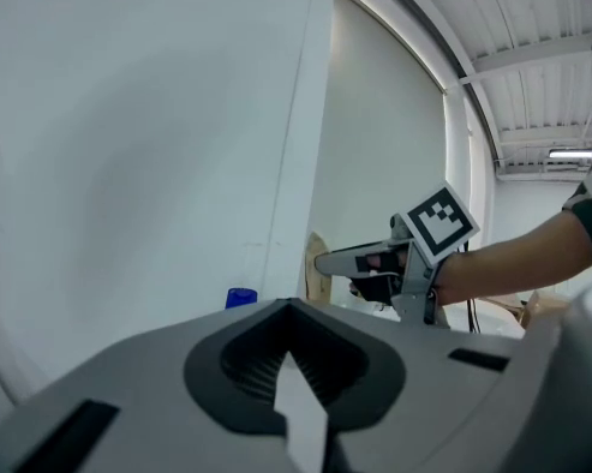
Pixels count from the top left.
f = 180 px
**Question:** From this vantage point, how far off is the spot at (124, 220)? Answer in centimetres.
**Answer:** 25.9 cm.

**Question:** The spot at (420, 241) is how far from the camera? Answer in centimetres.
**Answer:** About 16.2 cm.

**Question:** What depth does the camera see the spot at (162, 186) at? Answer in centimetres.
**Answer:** Looks like 28.4 cm.

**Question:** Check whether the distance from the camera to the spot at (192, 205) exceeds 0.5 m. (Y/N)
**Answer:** N

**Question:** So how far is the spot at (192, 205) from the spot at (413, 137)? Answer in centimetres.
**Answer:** Roughly 123.1 cm in a straight line.

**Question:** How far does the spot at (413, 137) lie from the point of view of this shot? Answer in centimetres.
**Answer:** I'd estimate 91.2 cm.

